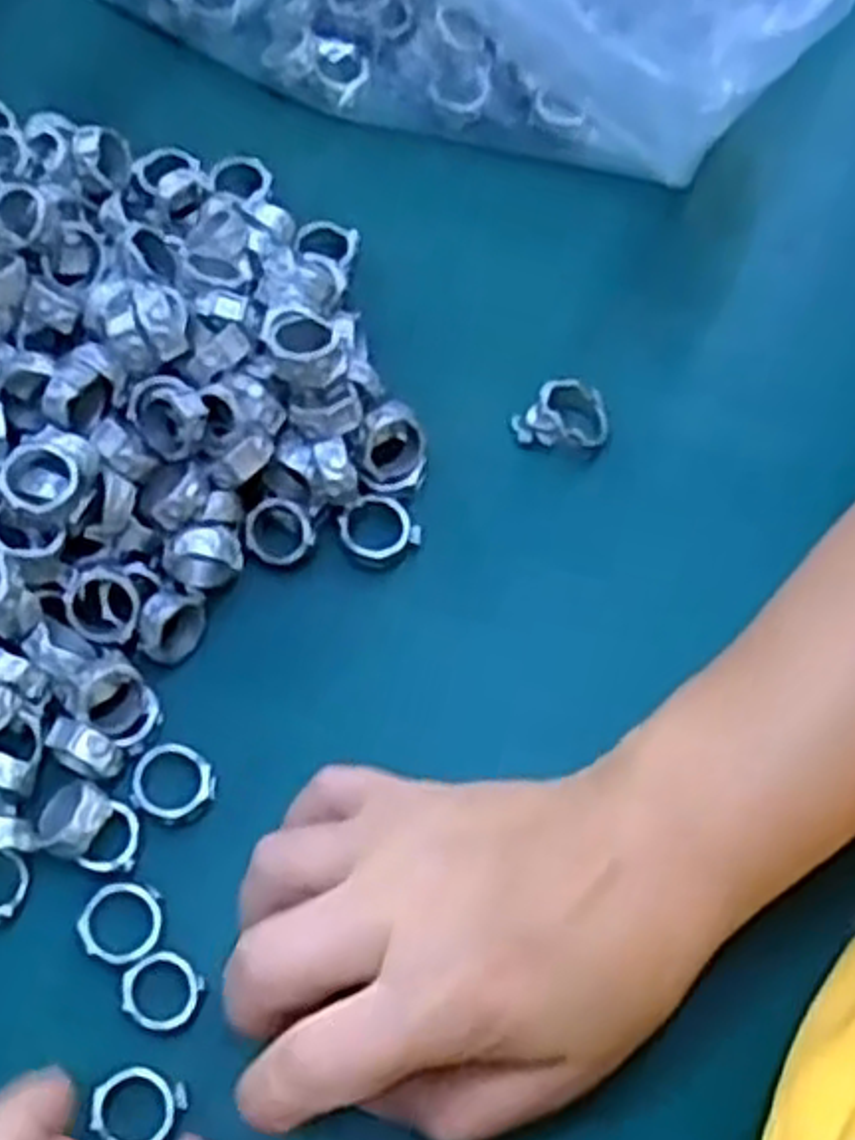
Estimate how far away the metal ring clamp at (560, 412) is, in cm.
39.1
